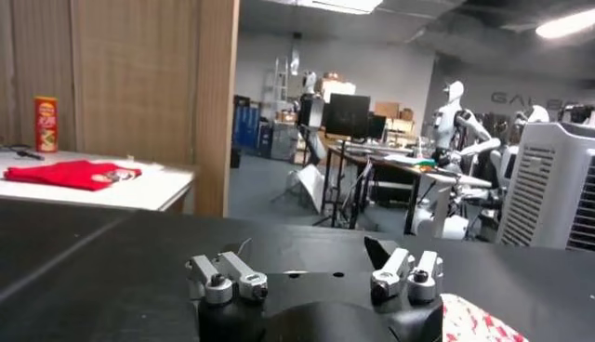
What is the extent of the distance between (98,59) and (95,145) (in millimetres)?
364

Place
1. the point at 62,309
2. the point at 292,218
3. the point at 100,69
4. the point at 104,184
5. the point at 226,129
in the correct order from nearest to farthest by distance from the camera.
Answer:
1. the point at 62,309
2. the point at 104,184
3. the point at 226,129
4. the point at 100,69
5. the point at 292,218

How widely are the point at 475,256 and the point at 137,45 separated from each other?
1451mm

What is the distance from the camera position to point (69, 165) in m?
0.893

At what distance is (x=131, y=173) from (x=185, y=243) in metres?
0.487

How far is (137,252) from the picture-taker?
19.69 inches

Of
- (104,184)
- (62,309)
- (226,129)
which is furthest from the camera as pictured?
(226,129)

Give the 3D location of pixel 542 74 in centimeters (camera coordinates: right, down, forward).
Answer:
(518.9, -206.4, 642.1)

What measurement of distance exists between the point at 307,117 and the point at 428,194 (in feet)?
5.301

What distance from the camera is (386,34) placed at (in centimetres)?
682.4

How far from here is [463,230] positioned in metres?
2.695

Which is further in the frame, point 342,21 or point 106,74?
point 342,21

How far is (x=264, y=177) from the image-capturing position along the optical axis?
15.840 feet

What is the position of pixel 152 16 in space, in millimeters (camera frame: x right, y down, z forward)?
(-621, -665, 1295)

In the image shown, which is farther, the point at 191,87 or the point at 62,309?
the point at 191,87

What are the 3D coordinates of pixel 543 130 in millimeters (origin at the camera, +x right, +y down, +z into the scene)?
(1064, -180, 1312)

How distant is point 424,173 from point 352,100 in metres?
0.841

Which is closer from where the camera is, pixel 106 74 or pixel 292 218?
pixel 106 74

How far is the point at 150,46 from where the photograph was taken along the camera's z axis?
1322mm

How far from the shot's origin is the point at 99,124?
52.31 inches

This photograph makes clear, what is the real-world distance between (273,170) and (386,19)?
4325mm

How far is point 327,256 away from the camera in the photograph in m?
0.577

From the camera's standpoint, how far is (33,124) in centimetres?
147.2
